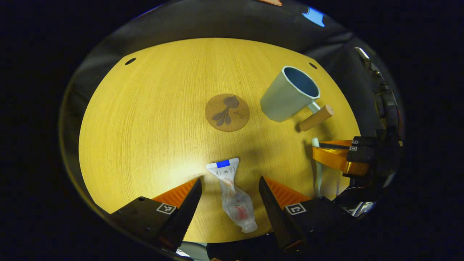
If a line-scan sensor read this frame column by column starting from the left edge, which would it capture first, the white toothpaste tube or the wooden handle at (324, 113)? the white toothpaste tube
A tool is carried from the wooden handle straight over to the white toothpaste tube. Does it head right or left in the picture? left
